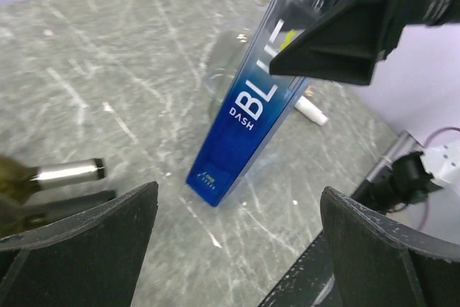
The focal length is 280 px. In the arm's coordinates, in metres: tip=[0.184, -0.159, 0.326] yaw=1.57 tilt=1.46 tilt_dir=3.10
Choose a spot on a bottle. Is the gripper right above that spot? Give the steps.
Bottle: at (5, 177)
Going straight down, the gripper lands at: (165, 279)
Offset right in the image: about -0.196 m
Offset up in the image: about 0.075 m
Image right, in the arm's axes = (cos(yaw), sin(yaw)) = (cos(1.57), sin(1.57)) = (0.001, 1.000)
Image up, in the arm's axes = (-sin(yaw), cos(yaw)) = (-1.000, 0.001)
Move = offset right * image right + offset up * image up = -0.196 * (0.001, 1.000) + 0.075 * (-1.000, 0.001) = (-0.075, -0.196) m
Target = tip + move = (0.184, -0.159) + (-0.075, -0.196) = (0.109, -0.355) m
Length of the move = sqrt((-0.075)^2 + (-0.196)^2) = 0.210 m
Lined up (within 0.02 m)? 0.210 >= 0.02, so no
